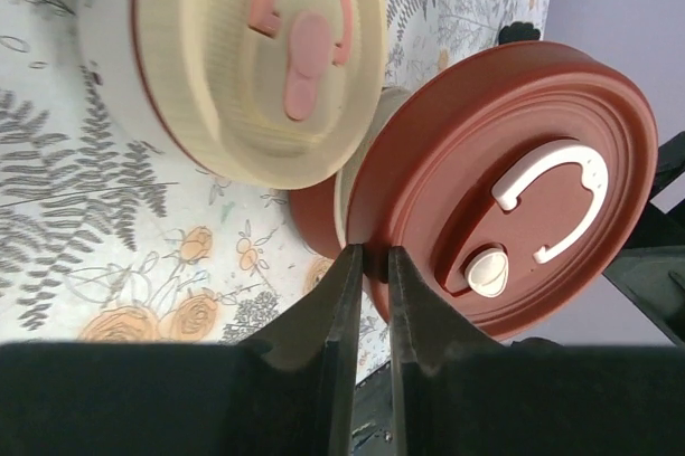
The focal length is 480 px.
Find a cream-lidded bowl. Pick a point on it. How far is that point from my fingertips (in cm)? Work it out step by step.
Where the fingertips would meet: pixel (375, 254), depth ≈ 14.9 cm
Cream-lidded bowl: pixel (233, 19), depth ≈ 15.2 cm
Ahead = object depth - fingertip depth = 15.2 - 14.9 = 0.3 cm
Right of the fingertips ≈ -4.5 cm
Down from the fingertips ≈ -7.4 cm
Distance = sqrt(ahead^2 + right^2 + down^2) = sqrt(0.3^2 + (-4.5)^2 + (-7.4)^2) = 8.7 cm
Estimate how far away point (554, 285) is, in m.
0.19
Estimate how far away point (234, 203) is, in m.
0.25
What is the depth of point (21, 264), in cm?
17.0
